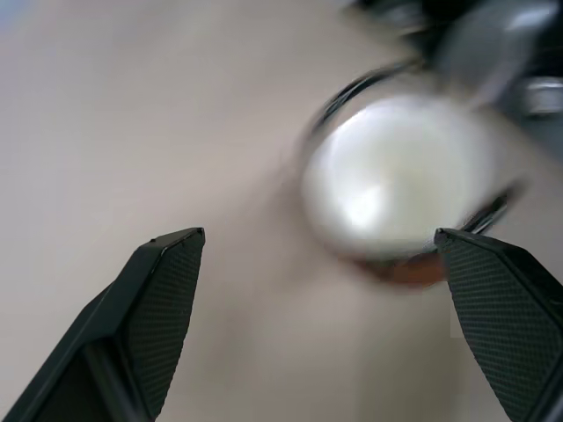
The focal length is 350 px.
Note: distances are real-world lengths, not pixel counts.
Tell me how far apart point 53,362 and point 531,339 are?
0.086m

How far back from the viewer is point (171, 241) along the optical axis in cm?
8.1

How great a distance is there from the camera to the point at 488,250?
79 millimetres

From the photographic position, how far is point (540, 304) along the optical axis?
0.063m

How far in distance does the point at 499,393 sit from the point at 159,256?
3.13 inches

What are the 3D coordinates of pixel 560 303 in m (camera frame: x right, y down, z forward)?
(0.051, 0.017, 0.062)

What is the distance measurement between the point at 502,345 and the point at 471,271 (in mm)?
19

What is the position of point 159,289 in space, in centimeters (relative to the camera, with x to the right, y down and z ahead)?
(-2.5, 1.6, 7.0)

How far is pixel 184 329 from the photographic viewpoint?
8.6cm

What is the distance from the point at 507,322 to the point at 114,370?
77mm

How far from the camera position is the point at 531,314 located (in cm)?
6.5

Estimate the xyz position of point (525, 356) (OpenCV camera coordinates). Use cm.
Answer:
(4.8, 2.8, 6.7)

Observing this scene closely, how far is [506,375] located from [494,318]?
12mm

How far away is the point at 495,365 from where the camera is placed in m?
0.076

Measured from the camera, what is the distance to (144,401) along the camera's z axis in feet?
0.213

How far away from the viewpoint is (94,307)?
0.063 meters

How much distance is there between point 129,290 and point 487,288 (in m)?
0.077

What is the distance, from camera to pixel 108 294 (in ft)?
0.210
